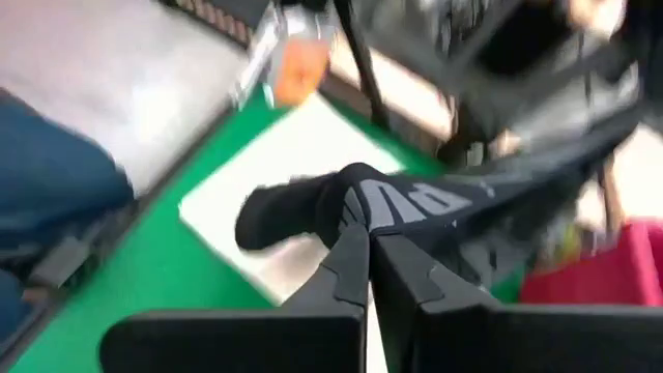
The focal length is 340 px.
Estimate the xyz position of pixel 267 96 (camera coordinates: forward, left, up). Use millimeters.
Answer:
(563, 103, 150)

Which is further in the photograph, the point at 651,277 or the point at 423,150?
the point at 423,150

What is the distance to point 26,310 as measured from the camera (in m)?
0.33

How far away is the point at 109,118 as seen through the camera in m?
1.32

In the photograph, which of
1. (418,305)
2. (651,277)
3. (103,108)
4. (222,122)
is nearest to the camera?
(418,305)

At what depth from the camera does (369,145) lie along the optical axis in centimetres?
58.2

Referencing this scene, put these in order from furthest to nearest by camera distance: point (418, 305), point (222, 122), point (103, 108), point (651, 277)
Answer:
point (103, 108) > point (222, 122) > point (651, 277) > point (418, 305)

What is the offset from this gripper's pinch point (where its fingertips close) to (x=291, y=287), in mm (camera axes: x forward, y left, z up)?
(312, 57, -107)

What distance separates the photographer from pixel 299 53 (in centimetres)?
49.7

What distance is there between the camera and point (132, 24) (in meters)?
1.54

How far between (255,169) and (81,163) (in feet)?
0.91

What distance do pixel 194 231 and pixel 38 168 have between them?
274 millimetres

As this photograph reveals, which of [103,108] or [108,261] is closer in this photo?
[108,261]

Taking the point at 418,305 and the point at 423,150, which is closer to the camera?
the point at 418,305

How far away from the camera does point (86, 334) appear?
334mm

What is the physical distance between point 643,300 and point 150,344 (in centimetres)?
47.2

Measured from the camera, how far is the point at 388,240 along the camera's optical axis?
3.51 inches

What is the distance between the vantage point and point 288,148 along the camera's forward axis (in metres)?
0.52

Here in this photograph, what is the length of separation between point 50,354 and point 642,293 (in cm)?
59.6

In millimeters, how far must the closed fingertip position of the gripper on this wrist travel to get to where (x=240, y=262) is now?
336

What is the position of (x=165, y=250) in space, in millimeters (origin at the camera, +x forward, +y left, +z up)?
(397, 194, -75)

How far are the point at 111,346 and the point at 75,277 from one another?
1.220 ft

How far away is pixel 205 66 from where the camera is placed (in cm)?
156.5

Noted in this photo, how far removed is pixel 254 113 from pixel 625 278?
533 millimetres

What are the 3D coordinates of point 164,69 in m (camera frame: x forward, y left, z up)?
(1.486, 0.732, 0.518)

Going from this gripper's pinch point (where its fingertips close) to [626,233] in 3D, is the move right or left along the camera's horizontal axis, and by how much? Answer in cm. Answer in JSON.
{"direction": "right", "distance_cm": 34.7}

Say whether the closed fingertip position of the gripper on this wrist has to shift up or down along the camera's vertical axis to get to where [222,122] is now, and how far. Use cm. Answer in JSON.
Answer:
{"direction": "up", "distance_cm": 11.6}
